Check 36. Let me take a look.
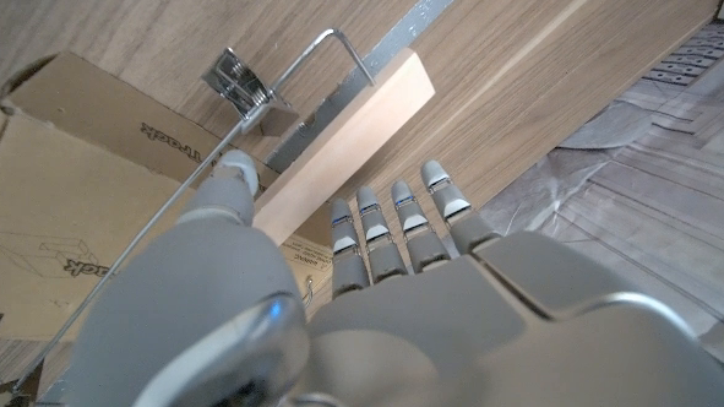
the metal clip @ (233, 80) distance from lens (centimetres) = 11.7
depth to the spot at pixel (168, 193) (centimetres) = 14.3
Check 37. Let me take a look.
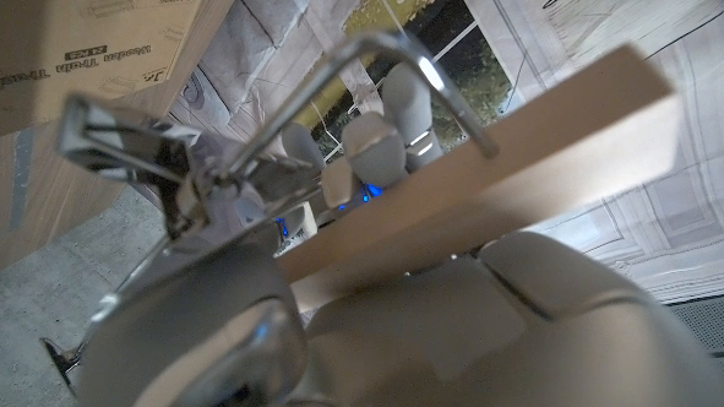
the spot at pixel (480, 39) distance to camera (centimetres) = 33.5
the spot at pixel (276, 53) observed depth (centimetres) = 47.3
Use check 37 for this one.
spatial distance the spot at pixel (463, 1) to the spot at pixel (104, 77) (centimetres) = 38.5
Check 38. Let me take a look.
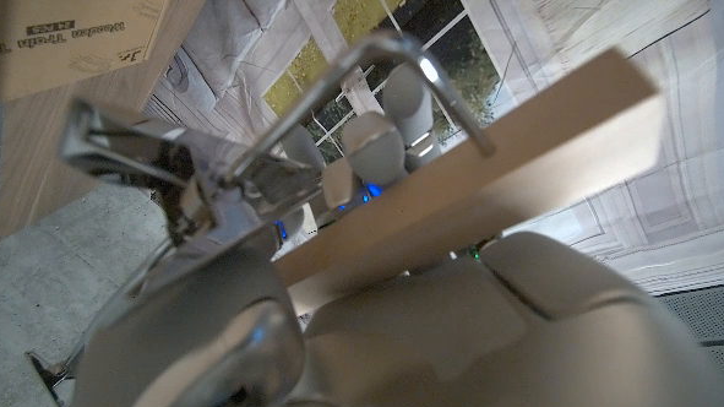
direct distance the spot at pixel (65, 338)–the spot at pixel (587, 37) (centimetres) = 111.9
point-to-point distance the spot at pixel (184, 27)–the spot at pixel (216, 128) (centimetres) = 18.8
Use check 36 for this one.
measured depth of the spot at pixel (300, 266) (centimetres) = 21.8
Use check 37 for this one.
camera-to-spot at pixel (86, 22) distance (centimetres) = 19.7
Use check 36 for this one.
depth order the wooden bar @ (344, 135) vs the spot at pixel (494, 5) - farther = spot at pixel (494, 5)
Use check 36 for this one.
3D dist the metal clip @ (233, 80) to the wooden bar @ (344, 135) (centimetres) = 5.7
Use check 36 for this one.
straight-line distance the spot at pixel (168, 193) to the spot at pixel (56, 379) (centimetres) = 31.1
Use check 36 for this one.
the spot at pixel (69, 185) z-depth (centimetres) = 12.3
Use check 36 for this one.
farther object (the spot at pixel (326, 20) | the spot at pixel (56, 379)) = spot at pixel (56, 379)
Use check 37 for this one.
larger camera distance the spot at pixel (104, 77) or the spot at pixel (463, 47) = spot at pixel (463, 47)
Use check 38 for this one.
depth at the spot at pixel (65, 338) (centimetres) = 64.3
